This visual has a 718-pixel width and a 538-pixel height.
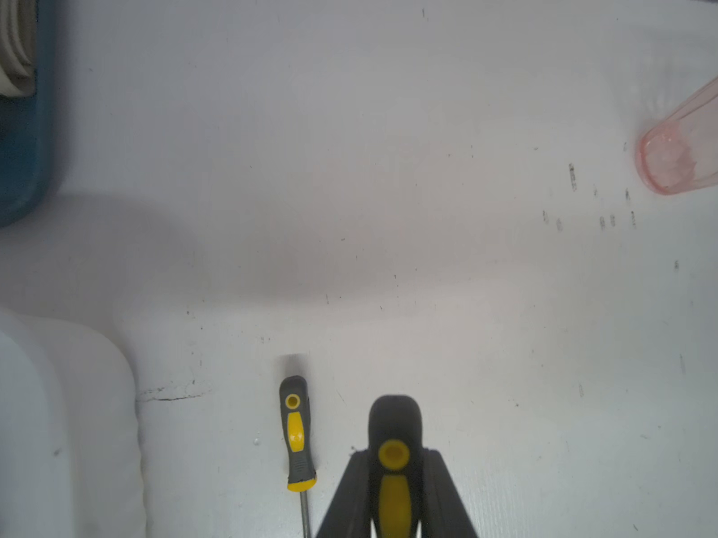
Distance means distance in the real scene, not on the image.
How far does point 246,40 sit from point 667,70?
385 mm

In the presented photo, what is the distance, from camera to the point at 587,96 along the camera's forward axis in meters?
0.266

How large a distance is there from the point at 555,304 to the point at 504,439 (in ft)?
0.345

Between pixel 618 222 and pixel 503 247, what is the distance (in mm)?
114

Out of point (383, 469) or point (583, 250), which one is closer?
point (383, 469)

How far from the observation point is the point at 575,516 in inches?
8.12

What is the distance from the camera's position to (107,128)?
7.96 inches

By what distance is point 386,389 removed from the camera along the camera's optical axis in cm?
20.2

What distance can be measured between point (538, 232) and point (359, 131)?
0.160 metres

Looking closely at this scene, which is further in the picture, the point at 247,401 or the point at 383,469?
the point at 247,401

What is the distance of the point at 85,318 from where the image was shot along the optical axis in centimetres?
18.3

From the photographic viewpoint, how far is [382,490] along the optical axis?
0.068m

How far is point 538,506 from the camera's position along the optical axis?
0.204 meters

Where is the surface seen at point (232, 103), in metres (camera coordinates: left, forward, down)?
(0.087, 0.219, -0.107)

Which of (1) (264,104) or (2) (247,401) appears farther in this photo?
(1) (264,104)

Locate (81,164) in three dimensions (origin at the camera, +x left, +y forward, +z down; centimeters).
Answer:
(16.9, 19.6, -5.9)

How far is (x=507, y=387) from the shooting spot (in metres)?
0.214
